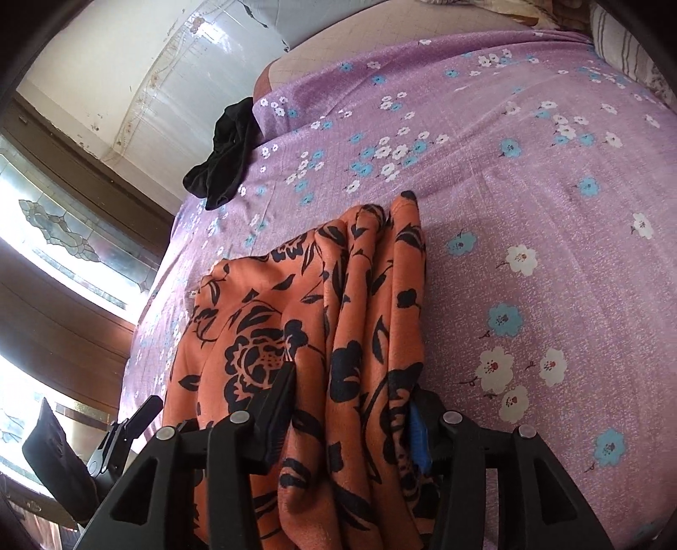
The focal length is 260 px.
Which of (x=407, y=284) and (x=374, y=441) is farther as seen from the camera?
(x=407, y=284)

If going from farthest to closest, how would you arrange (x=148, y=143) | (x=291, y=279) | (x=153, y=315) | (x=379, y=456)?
(x=148, y=143), (x=153, y=315), (x=291, y=279), (x=379, y=456)

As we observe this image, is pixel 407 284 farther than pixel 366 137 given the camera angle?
No

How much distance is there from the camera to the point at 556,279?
4.82 inches

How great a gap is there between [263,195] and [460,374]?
0.437 m

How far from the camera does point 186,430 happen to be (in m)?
0.152

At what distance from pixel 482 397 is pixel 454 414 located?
6.0 cm

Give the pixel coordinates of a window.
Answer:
(55,228)

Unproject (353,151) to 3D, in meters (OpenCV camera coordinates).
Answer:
(0.014, -0.210, 0.331)

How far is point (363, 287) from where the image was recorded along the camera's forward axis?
0.124 meters

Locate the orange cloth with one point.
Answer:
(321, 296)

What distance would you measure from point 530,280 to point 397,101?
381mm

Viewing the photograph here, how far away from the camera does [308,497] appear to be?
0.253ft

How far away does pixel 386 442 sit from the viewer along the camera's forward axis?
87 mm

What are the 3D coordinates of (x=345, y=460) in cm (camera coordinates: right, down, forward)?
(0.1, 6.1, 8.3)

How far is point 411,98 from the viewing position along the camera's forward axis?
323 mm

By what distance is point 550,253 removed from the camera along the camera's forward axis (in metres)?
0.131

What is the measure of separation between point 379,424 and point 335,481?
28 millimetres

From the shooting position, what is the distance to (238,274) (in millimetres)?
229
